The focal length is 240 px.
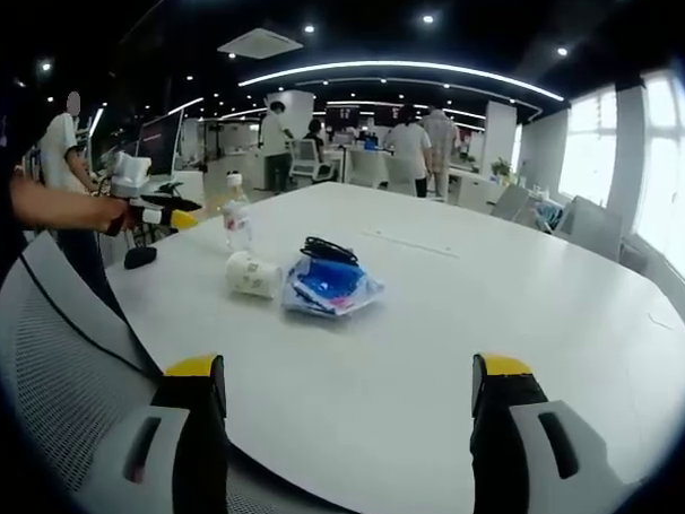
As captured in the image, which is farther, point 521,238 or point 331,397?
point 521,238

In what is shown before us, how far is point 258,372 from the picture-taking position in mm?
250

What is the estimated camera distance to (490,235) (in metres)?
0.72

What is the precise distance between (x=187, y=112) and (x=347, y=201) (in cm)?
647.0

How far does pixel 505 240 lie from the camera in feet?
2.27

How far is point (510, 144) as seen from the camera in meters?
3.92

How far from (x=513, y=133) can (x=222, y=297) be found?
601.1 cm

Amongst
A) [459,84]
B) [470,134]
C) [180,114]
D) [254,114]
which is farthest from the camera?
[254,114]

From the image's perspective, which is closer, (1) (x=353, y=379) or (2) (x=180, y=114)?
(1) (x=353, y=379)

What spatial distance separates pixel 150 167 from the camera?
0.62 m

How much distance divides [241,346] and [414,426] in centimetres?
23.4

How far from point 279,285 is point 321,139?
292.4 cm

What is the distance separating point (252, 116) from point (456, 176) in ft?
16.08

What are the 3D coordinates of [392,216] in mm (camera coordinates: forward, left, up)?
(809, -174, 141)

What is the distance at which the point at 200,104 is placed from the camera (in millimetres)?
4498

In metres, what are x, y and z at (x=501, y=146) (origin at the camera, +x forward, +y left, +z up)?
(4.042, -3.528, 2.472)

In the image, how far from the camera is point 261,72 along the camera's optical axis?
391.5 centimetres

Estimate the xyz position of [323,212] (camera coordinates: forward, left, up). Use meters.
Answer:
(0.796, 0.063, 0.149)

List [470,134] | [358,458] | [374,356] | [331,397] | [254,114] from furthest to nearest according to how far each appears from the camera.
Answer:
[254,114] → [470,134] → [374,356] → [331,397] → [358,458]

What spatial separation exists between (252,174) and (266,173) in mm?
820

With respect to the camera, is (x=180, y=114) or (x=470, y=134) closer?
(x=180, y=114)

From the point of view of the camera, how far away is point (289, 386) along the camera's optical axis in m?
0.24

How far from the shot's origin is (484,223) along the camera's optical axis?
83.7 cm
